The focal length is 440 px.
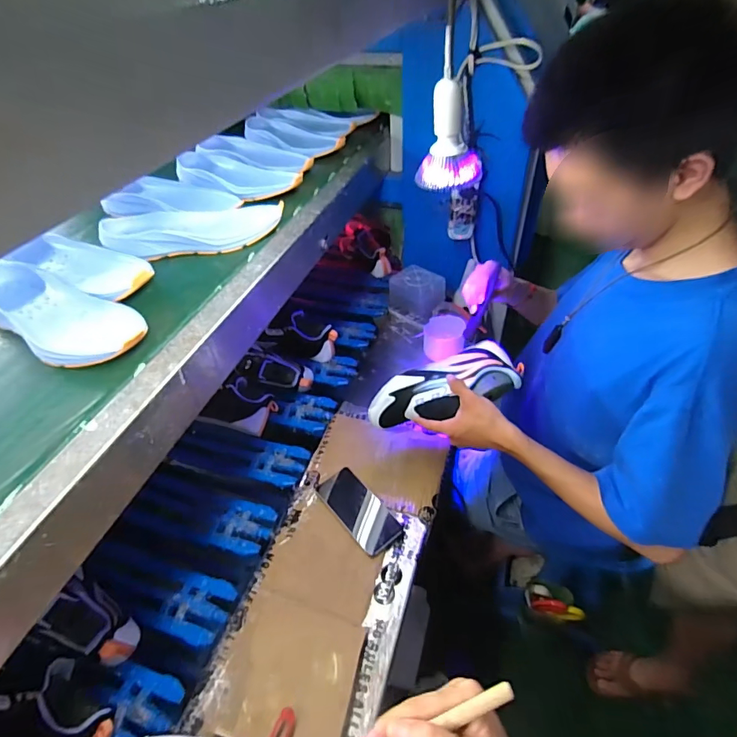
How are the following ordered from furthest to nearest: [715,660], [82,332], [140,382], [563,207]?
[715,660], [563,207], [82,332], [140,382]

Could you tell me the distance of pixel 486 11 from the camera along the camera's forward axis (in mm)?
843

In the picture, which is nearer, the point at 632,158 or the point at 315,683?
the point at 632,158

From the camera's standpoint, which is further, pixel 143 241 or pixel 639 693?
pixel 639 693

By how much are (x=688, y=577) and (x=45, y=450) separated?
1016mm

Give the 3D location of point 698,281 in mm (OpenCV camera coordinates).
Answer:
(398, -106, 530)

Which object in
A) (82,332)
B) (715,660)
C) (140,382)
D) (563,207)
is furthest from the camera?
(715,660)

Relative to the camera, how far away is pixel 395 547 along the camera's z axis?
0.720 metres

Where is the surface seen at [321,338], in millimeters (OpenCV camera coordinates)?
(-112, -71, 1055)

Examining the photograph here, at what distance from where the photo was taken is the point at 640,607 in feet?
4.085

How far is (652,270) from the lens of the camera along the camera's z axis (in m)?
0.593

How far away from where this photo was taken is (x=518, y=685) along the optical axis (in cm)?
113.3

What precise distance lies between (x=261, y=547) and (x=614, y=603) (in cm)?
107.2

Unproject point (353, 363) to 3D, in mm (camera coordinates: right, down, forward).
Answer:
(-37, -13, 1069)

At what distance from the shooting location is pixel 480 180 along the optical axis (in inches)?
39.32

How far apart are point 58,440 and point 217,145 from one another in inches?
29.40

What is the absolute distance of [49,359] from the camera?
1.693 ft

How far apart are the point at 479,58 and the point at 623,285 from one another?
1.788 feet

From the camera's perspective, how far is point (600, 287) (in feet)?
2.278

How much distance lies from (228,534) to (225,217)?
543mm

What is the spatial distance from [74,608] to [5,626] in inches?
13.68

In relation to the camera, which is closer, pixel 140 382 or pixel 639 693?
pixel 140 382

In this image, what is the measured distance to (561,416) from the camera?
0.740 meters
